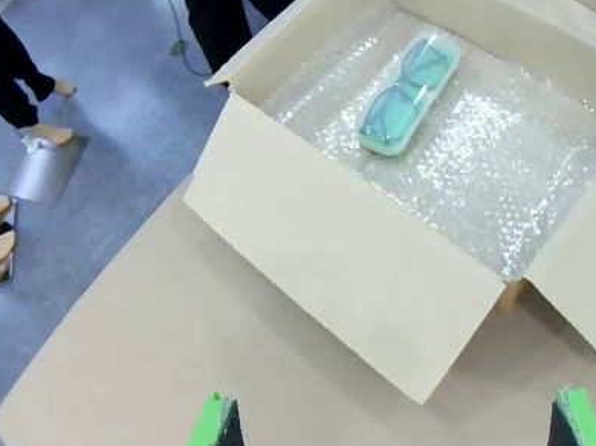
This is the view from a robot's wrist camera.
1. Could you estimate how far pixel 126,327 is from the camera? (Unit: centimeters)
Somewhere near 59.8 centimeters.
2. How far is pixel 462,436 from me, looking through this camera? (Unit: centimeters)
That's 45.5 centimeters.
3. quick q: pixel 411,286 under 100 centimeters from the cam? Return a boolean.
true
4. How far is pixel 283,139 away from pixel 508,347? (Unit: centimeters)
Around 28.8 centimeters, point to point.
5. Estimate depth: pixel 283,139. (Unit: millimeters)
Pixel 283,139 sits about 526 millimeters away.
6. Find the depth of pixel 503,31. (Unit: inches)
Around 22.3 inches.
